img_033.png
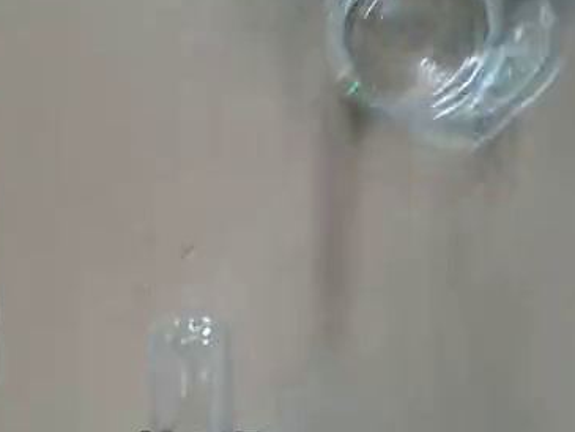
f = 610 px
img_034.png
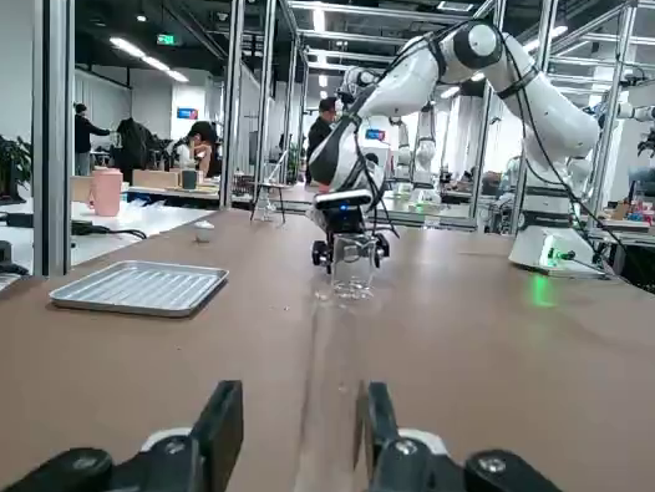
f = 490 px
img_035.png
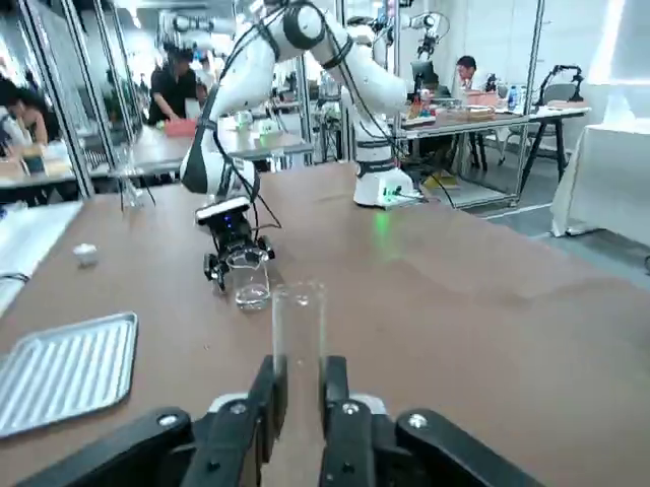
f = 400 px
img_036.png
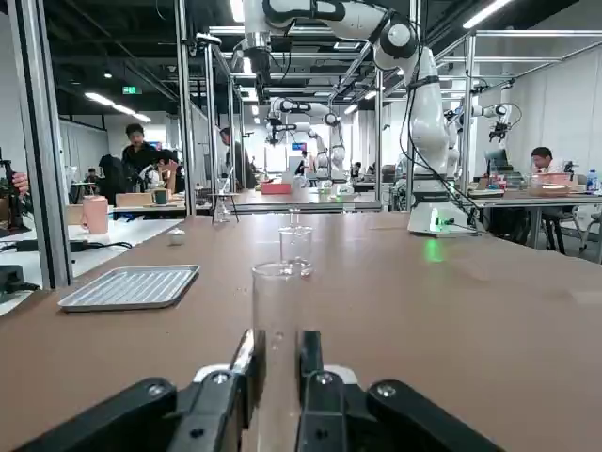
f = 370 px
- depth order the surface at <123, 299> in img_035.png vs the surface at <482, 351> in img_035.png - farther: The surface at <123, 299> in img_035.png
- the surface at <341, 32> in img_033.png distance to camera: 299 mm
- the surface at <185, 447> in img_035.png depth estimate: 87 mm
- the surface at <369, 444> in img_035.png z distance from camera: 90 mm
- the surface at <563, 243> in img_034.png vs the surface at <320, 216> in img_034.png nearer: The surface at <320, 216> in img_034.png
